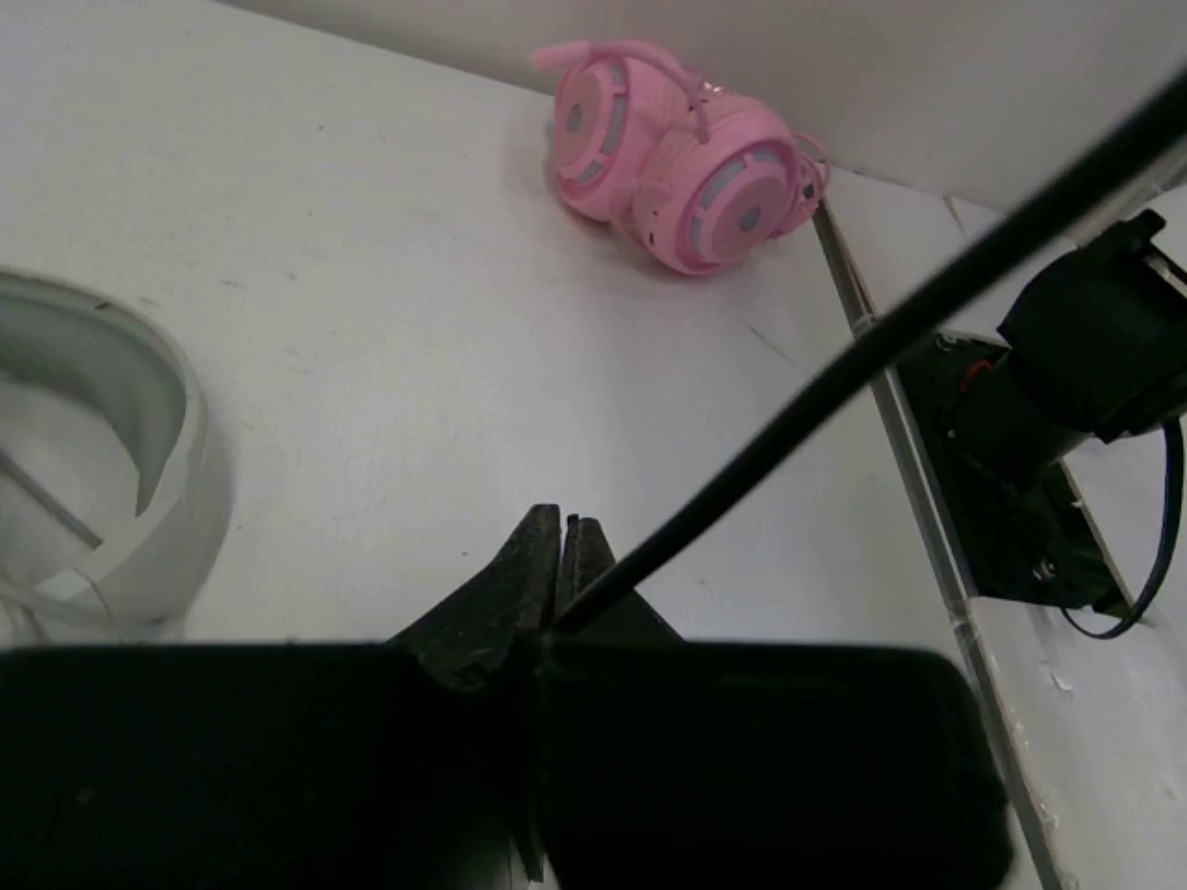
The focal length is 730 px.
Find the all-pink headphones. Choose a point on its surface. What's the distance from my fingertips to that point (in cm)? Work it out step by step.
Where the fingertips would meet: at (563, 533), depth ≈ 14.9 cm
All-pink headphones: at (690, 165), depth ≈ 38.9 cm
Ahead = object depth − fingertip depth = 38.9 − 14.9 = 24.0 cm
Right of the fingertips ≈ 5.8 cm
Down from the fingertips ≈ -17.0 cm
Total distance = √(ahead² + right² + down²) = √(24.0² + 5.8² + (-17.0)²) = 30.0 cm
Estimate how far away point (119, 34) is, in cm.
44.1
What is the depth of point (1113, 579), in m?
0.426
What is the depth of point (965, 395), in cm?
42.9
